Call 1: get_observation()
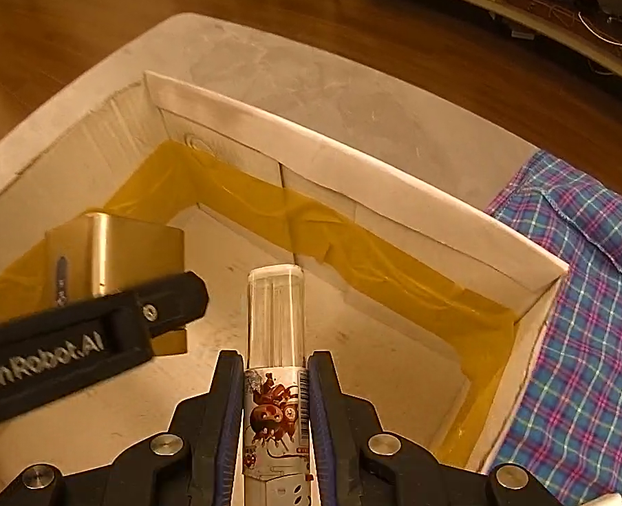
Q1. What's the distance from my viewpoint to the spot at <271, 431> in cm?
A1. 10.4 centimeters.

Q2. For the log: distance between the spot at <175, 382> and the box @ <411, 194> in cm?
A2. 17.9 centimeters.

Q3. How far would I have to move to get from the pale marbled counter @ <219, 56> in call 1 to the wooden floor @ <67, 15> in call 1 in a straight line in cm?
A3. 192.5 centimeters.

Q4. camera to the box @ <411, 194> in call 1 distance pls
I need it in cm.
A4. 16.0 centimeters.

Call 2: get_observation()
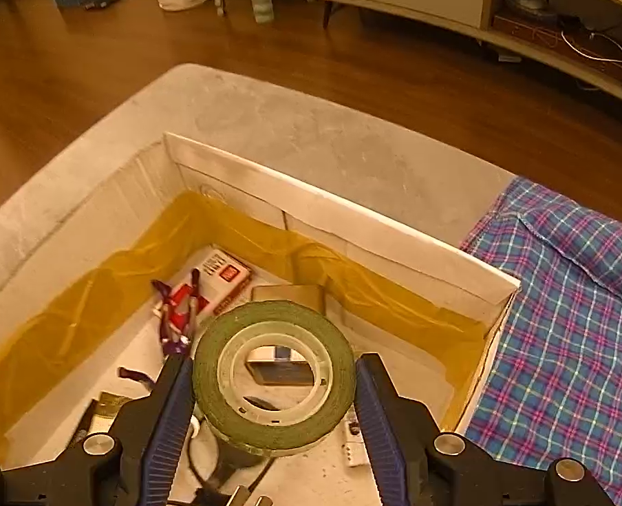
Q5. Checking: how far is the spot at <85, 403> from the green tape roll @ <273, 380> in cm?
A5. 15.0 centimeters.

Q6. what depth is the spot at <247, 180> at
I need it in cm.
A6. 23.9 centimeters.

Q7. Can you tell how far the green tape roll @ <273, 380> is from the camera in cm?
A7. 27.0 centimeters.

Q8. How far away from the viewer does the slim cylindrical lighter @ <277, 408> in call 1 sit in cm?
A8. 10.6 centimeters.

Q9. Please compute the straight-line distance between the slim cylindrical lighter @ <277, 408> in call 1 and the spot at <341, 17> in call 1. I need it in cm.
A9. 152.8 centimeters.

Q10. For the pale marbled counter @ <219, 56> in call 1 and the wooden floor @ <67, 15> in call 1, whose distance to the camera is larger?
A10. The wooden floor.

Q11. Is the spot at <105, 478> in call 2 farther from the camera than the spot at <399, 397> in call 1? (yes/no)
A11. No.

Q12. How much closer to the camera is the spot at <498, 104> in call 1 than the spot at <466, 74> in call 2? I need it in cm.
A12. 23.1 centimeters.

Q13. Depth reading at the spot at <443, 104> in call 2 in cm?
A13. 123.1 centimeters.

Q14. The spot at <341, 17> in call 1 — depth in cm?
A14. 135.0 centimeters.

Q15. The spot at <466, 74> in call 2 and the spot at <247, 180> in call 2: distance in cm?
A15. 135.2 centimeters.

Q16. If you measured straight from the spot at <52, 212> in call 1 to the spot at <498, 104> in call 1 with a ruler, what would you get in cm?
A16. 118.8 centimeters.

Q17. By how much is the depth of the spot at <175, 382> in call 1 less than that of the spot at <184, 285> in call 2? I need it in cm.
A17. 8.0 centimeters.

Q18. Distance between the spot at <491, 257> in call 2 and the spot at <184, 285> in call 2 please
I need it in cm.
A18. 24.6 centimeters.

